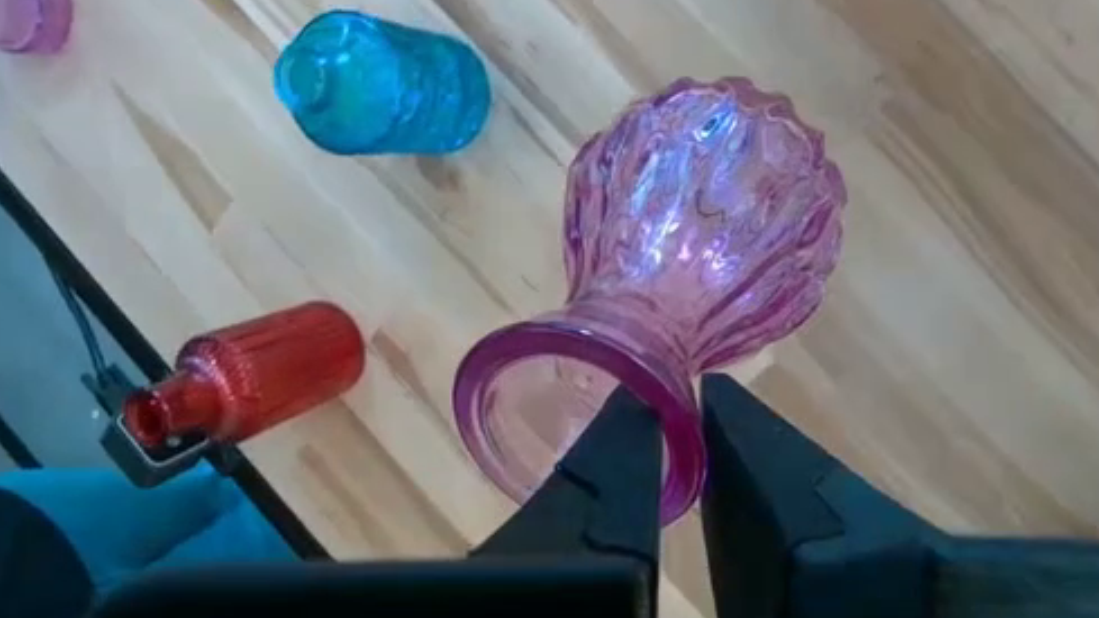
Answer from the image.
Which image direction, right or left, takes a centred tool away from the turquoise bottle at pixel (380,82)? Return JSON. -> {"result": "right"}
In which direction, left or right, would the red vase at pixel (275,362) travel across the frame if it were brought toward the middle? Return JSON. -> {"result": "right"}
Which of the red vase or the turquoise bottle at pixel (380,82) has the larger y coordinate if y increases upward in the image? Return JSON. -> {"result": "the turquoise bottle"}
